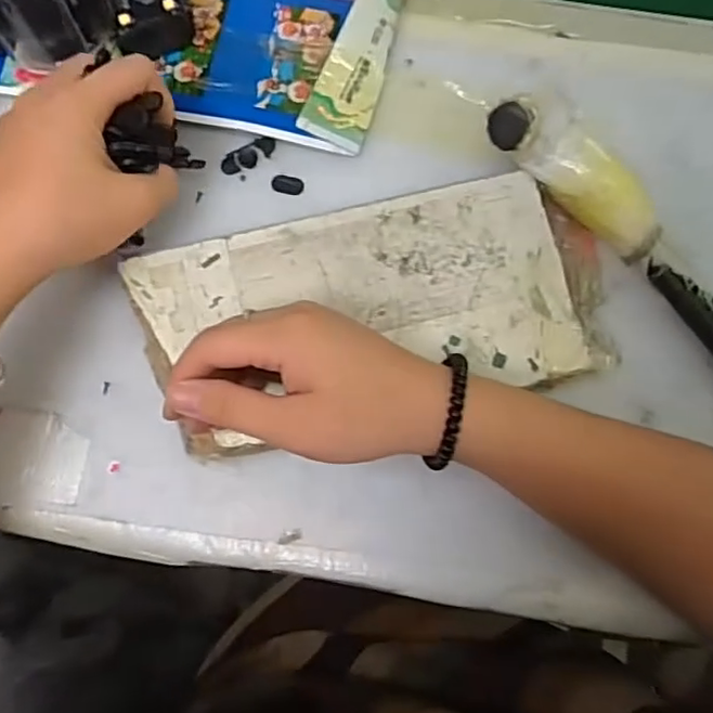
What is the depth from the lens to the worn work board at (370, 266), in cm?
33.8
